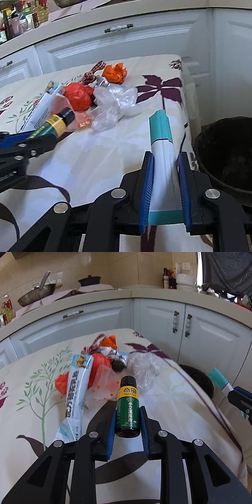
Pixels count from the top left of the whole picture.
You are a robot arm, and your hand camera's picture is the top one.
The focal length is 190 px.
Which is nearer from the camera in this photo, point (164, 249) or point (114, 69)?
point (164, 249)

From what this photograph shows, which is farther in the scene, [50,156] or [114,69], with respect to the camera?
[114,69]

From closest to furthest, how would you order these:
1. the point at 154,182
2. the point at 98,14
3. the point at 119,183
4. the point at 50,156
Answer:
1. the point at 154,182
2. the point at 119,183
3. the point at 50,156
4. the point at 98,14

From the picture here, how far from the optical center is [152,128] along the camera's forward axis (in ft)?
0.47

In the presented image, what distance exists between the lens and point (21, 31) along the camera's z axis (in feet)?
2.59

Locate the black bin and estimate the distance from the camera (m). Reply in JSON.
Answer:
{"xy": [250, 155], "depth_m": 0.460}

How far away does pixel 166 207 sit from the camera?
0.302 feet

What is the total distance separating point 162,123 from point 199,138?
1.056 feet

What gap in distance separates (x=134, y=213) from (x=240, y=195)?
0.30 metres

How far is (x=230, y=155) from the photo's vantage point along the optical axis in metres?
0.49

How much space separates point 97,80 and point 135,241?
27.7 centimetres

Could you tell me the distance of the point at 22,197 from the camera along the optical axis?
0.17 meters

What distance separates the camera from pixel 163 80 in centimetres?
33.3

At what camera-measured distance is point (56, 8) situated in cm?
97.6

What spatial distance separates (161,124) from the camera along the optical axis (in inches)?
5.56

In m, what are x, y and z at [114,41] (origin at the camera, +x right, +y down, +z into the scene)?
(-0.061, -0.352, 0.738)

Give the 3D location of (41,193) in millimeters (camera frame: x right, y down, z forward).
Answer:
(-92, 70, 176)

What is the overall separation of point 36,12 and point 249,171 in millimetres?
1288
